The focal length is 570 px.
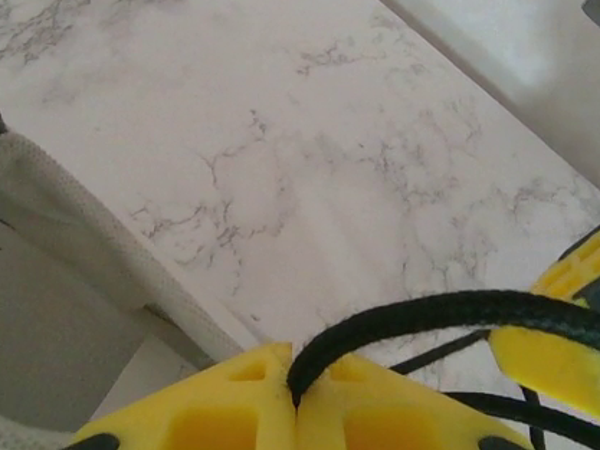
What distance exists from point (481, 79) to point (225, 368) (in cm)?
52.4

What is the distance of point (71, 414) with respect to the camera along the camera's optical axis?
0.16 m

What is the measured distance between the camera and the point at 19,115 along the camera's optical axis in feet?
0.68

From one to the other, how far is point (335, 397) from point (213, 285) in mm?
141

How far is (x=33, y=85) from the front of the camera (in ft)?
0.72

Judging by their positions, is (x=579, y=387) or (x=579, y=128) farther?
(x=579, y=128)

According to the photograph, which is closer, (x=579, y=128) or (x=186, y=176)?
(x=186, y=176)

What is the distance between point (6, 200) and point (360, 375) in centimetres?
14.3

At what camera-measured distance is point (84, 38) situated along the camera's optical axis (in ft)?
0.83

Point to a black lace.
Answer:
(523, 315)

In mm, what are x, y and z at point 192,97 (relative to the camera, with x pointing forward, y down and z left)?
(269, -62, 52)

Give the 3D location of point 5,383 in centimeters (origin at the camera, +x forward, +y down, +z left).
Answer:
(15.6, 4.4, 8.2)

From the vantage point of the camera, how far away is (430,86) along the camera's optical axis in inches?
17.25

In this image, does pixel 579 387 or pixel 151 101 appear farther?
pixel 151 101

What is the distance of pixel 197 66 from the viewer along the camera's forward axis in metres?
0.29

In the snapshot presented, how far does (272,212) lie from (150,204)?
0.06m

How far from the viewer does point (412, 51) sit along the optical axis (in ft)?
1.52

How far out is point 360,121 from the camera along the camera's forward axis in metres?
0.34
